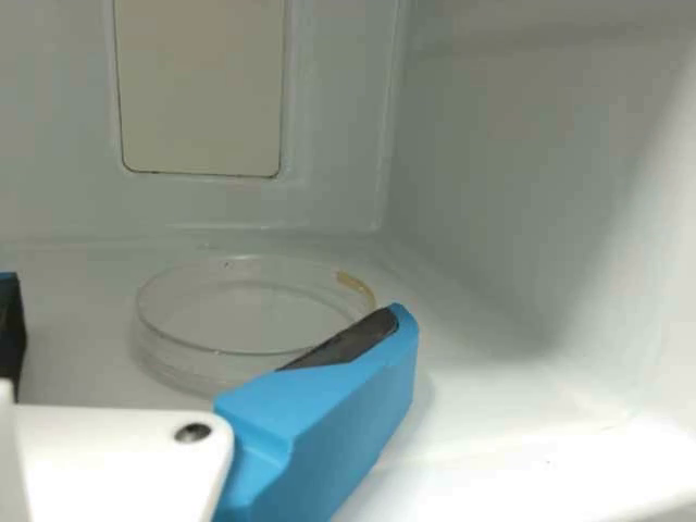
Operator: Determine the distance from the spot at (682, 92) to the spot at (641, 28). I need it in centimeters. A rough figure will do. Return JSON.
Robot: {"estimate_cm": 3}
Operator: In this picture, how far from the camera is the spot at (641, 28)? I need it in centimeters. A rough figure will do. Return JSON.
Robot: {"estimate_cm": 17}
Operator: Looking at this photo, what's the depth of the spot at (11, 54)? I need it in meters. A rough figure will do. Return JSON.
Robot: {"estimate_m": 0.25}
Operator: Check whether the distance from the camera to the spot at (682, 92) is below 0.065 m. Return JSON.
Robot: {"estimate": false}
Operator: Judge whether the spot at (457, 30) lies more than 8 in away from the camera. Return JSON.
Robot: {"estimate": true}
